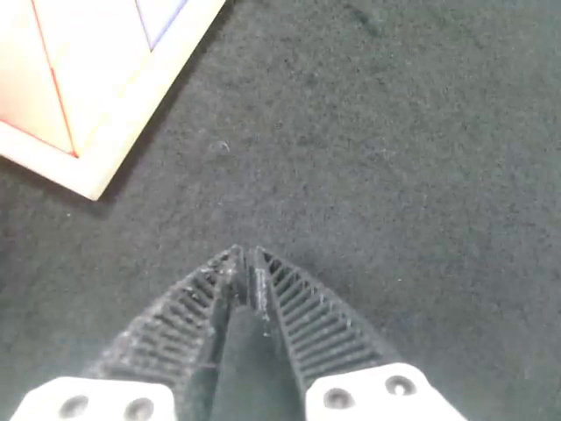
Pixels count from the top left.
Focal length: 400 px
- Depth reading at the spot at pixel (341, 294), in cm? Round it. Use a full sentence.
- The spot at pixel (341, 294) sits 16 centimeters from the camera.
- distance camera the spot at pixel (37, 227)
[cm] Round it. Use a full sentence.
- From the look of it, the spot at pixel (37, 227) is 14 centimeters from the camera.
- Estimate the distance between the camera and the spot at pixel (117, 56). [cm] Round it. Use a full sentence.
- The distance from the camera to the spot at pixel (117, 56) comes out to 15 centimeters.
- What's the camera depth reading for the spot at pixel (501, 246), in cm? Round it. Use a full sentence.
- The spot at pixel (501, 246) is at a depth of 18 centimeters.
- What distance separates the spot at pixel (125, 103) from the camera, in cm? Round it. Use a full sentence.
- The camera sees the spot at pixel (125, 103) at a depth of 15 centimeters.
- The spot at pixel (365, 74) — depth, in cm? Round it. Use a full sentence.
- The camera sees the spot at pixel (365, 74) at a depth of 18 centimeters.
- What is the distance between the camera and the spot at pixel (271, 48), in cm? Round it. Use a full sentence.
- The camera sees the spot at pixel (271, 48) at a depth of 17 centimeters.
